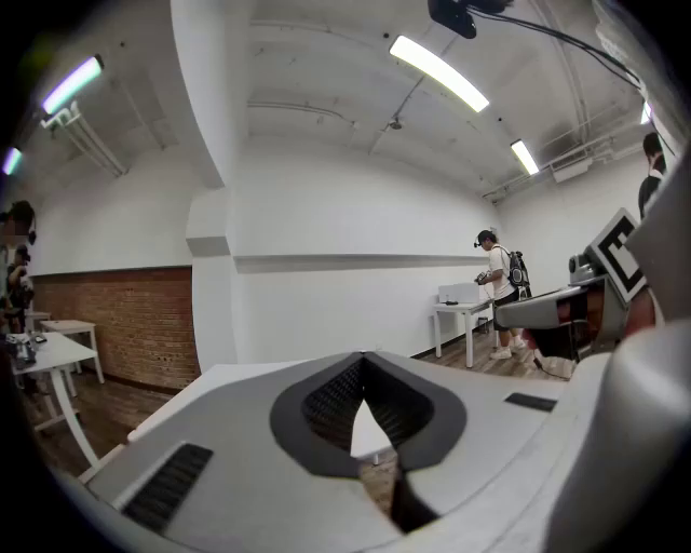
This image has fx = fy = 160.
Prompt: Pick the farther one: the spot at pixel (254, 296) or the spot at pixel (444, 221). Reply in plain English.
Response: The spot at pixel (444, 221) is further.

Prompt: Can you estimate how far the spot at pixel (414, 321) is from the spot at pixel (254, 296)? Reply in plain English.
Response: Roughly 1.90 m.

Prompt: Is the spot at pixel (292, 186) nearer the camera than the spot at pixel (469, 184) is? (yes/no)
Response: yes

